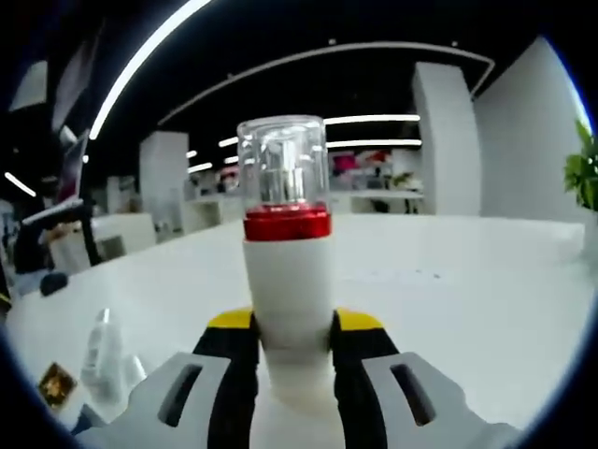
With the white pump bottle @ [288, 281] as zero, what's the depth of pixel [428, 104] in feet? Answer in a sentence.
I'd say 5.5 ft.
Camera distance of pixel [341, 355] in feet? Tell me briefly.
Roughly 0.2 ft from the viewpoint.
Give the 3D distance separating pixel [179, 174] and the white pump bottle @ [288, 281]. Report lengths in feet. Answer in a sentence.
They're about 15.5 ft apart.
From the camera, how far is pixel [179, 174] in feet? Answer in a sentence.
I'd say 12.6 ft.
